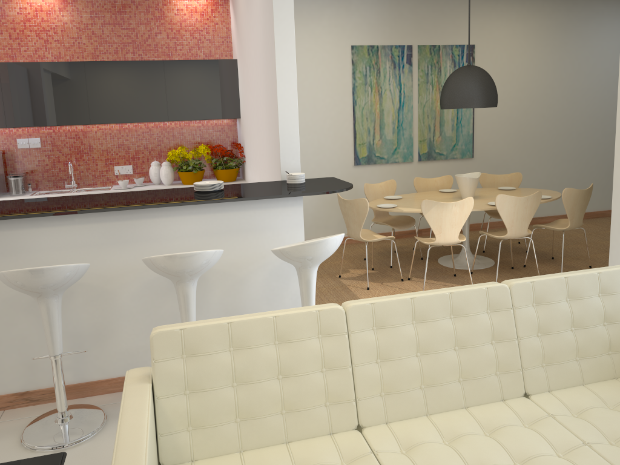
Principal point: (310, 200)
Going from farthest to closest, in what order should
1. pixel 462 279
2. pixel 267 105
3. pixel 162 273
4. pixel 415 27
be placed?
pixel 415 27 > pixel 462 279 > pixel 267 105 > pixel 162 273

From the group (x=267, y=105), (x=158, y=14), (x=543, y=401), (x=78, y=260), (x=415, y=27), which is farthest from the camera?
(x=415, y=27)

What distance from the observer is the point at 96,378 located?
341 cm

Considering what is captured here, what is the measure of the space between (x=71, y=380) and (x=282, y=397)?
1.90m

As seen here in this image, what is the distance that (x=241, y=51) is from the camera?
5.69m

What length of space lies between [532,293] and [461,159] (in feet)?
16.7

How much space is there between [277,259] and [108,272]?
3.50 feet

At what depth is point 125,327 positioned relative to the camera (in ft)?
11.2

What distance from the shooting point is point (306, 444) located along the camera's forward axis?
2088mm

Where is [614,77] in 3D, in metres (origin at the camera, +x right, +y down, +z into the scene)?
(4.41, -1.78, 7.77)

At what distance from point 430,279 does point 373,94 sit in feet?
8.49

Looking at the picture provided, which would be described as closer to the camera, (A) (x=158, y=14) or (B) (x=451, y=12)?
(A) (x=158, y=14)

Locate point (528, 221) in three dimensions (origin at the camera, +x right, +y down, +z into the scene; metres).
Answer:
(2.11, 0.20, 5.19)

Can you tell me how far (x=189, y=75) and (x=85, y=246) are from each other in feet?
10.2

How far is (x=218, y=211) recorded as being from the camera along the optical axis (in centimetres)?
345

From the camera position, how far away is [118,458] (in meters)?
1.58

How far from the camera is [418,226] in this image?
6.59m

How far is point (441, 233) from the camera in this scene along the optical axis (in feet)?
16.4

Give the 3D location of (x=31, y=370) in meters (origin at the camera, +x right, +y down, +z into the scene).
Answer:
(-1.71, 1.04, 3.30)

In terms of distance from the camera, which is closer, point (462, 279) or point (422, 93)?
point (462, 279)

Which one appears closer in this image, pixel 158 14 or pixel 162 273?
pixel 162 273

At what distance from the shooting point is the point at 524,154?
24.8 feet

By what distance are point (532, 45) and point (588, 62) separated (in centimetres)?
97
